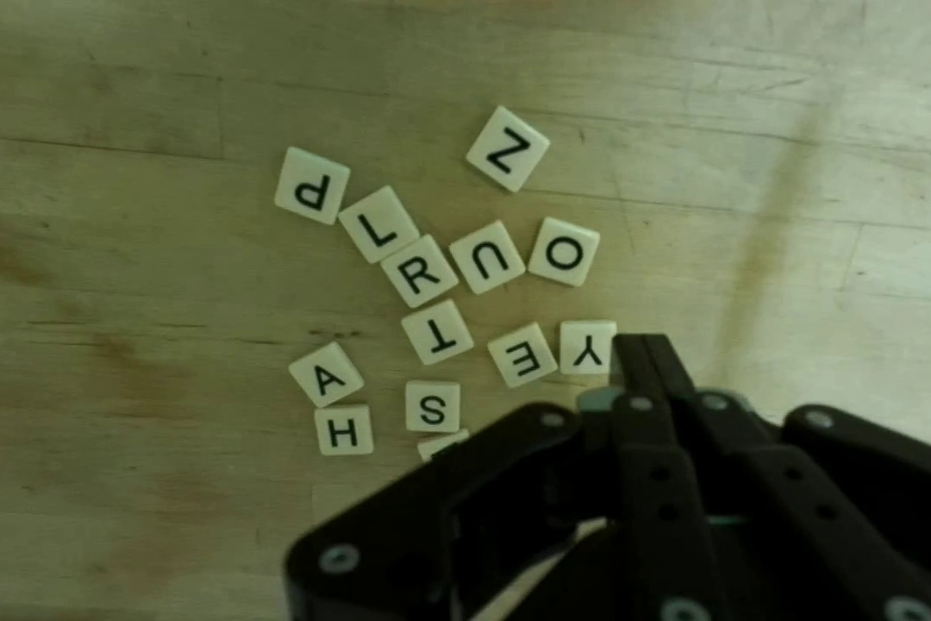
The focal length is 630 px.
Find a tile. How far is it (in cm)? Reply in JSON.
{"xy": [508, 149], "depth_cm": 18.7}
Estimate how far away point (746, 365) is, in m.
0.221
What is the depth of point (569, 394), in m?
0.224
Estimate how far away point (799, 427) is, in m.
0.118
